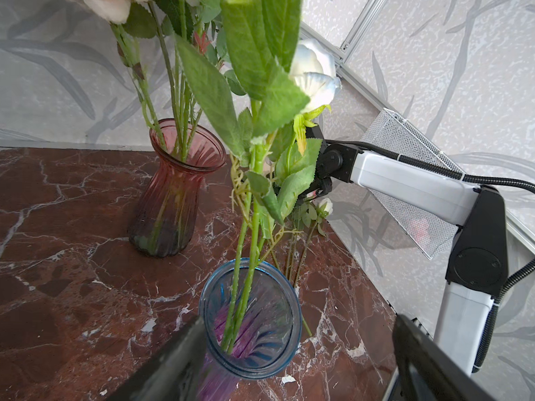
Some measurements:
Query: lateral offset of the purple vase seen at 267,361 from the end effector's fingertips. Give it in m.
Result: Left by 0.028 meters
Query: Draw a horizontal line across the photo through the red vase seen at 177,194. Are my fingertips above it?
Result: No
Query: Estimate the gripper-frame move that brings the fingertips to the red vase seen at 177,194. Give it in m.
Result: Left by 0.184 meters / down by 0.059 meters / forward by 0.246 meters
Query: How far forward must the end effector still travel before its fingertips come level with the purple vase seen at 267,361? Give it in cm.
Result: 5.5 centimeters
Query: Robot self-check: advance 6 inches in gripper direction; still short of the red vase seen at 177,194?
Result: Yes
